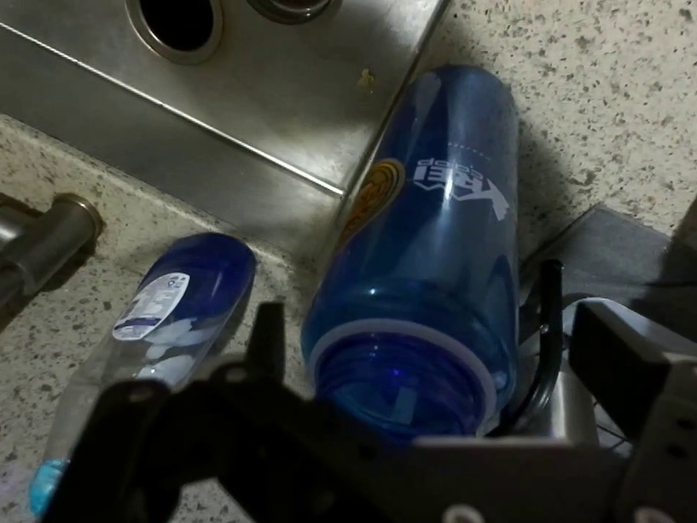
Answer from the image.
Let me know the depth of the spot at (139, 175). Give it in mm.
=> 552 mm.
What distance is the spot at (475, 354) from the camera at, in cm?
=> 20 cm.
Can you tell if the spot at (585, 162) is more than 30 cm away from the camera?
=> Yes.
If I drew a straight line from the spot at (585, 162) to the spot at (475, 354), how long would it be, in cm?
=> 27 cm.
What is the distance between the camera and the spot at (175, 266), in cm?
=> 50 cm.
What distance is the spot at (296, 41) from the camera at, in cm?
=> 56 cm.
